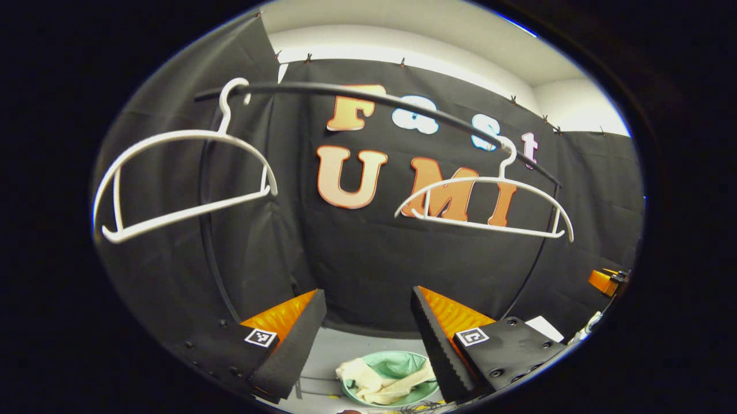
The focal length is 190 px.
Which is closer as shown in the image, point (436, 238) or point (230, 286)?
point (230, 286)

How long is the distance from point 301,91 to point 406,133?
0.72m

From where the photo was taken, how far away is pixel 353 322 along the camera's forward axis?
3.345 feet

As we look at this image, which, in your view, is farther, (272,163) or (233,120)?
(272,163)

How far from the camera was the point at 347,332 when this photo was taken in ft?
3.37

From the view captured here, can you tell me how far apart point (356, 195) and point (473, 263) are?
29.57 inches

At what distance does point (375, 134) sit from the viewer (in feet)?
2.60

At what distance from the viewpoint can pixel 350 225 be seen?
88.6 centimetres

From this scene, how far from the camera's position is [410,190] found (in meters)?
0.84

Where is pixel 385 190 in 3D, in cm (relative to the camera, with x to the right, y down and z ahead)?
(8.6, -10.0, 84.5)

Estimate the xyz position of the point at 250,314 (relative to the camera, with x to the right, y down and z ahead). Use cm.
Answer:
(-57.0, 58.4, 61.7)

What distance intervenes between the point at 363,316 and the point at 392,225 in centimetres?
72.0

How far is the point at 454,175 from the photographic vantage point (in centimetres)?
80.9

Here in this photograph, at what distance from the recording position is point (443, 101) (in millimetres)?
756

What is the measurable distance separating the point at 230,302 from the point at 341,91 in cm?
90.9

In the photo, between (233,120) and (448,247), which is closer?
(233,120)

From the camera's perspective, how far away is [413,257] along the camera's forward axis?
90.0 centimetres

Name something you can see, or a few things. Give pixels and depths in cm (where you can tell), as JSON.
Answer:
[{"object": "black rail", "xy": [368, 95], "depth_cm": 18.4}, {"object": "green laundry hamper", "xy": [397, 374]}]
